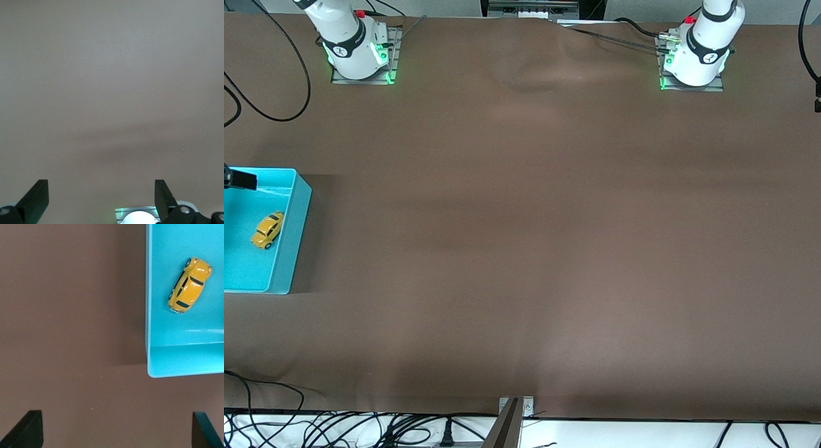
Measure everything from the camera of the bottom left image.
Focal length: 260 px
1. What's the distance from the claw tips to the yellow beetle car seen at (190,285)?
34.6 centimeters
